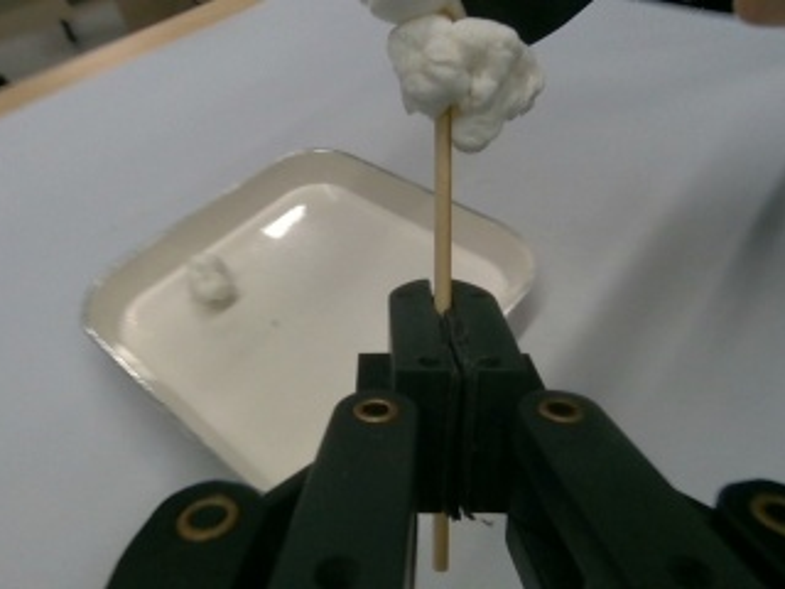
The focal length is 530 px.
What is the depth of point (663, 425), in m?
0.189
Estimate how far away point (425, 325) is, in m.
0.092
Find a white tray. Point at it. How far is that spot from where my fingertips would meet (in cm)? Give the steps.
Where the fingertips would meet: at (428, 330), depth: about 11.4 cm
White tray: at (246, 364), depth: about 21.6 cm
Forward = object depth - fingertip depth = 21.6 - 11.4 = 10.2 cm
Right of the fingertips: about -6.5 cm
Down from the fingertips: about 2.1 cm
Distance = sqrt(forward^2 + right^2 + down^2) = sqrt(10.2^2 + (-6.5)^2 + 2.1^2) = 12.3 cm
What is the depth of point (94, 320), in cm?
21.9
